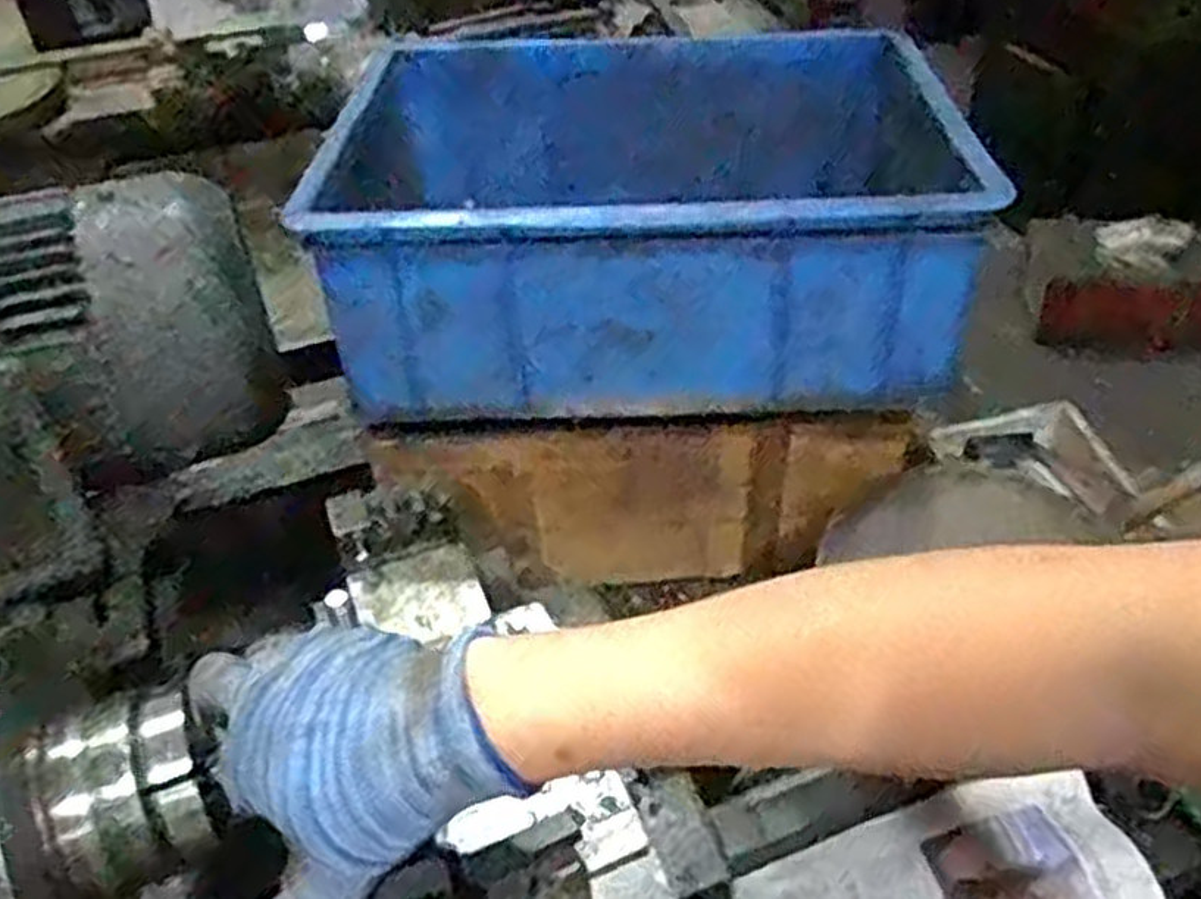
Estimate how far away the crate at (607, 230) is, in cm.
71.4
